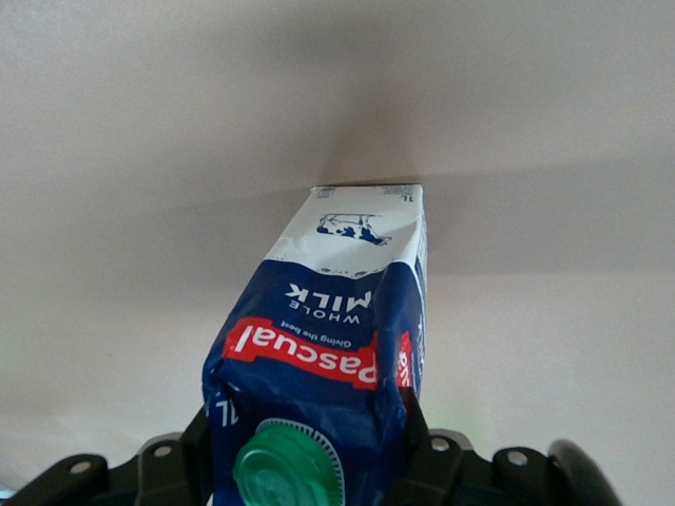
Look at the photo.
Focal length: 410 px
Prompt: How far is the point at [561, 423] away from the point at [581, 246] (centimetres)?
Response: roughly 20.9 centimetres

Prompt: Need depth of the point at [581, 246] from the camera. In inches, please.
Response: roughly 10.6 inches

